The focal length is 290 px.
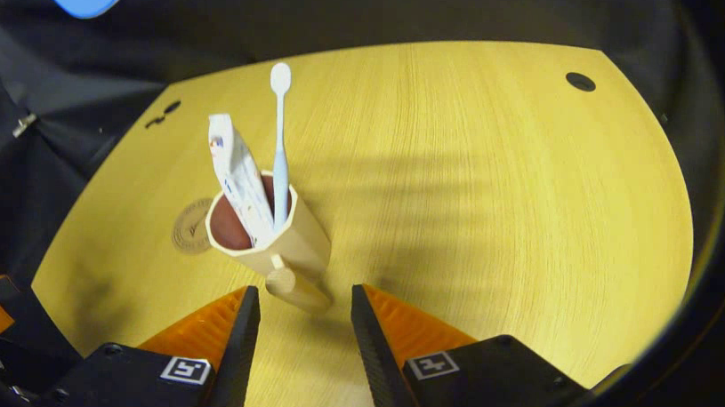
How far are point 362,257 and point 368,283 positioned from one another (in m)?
0.03

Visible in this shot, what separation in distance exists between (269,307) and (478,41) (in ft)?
1.85

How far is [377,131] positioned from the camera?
0.35m

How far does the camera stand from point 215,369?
0.07 meters

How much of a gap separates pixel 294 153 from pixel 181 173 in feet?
0.67

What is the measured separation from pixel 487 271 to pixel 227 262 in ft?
0.85

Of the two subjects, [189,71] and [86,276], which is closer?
[86,276]

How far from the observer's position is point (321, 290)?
0.25m

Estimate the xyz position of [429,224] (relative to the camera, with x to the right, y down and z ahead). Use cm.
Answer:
(6.4, 2.3, 26.7)

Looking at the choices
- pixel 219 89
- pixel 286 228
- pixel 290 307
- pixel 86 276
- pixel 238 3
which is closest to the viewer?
pixel 286 228

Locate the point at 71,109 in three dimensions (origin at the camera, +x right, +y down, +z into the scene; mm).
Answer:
(-922, -314, 512)

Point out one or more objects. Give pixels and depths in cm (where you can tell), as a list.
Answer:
- toothpaste (239, 180): 17.5 cm
- cup (269, 237)
- toothbrush (280, 140)

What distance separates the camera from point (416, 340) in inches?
3.97

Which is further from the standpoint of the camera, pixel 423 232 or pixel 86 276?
pixel 86 276

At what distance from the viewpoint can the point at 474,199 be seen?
0.887ft

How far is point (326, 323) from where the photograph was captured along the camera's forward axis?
0.762 feet

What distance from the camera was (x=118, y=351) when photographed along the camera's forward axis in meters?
0.06

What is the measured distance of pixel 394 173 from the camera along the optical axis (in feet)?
1.01
